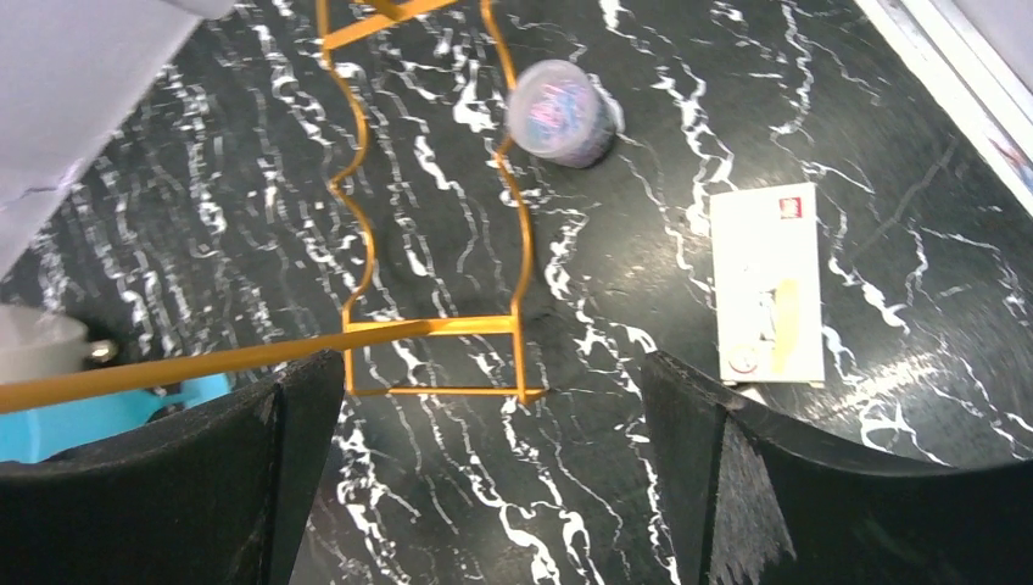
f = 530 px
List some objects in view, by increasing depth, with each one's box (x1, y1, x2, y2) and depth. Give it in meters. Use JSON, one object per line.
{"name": "orange metal rack", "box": [0, 0, 546, 413], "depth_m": 0.181}
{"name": "white box", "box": [710, 184, 825, 385], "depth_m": 0.301}
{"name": "turquoise plastic object", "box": [0, 374, 229, 463], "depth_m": 0.398}
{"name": "white pot", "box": [0, 305, 115, 384], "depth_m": 0.536}
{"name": "white box", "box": [0, 0, 234, 278], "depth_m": 0.542}

